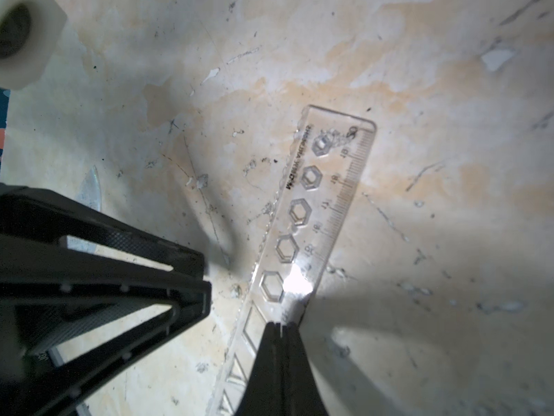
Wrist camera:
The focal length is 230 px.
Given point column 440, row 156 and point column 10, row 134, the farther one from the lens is point column 10, row 134.
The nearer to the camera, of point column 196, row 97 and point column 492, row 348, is point column 492, row 348.
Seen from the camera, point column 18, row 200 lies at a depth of 3.3 in.
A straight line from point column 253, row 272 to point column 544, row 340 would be 3.9 in long.
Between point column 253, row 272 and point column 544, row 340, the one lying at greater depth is point column 253, row 272.
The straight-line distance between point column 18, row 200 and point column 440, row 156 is 5.7 in.
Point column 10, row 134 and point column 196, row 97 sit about 14.2 in from each other.
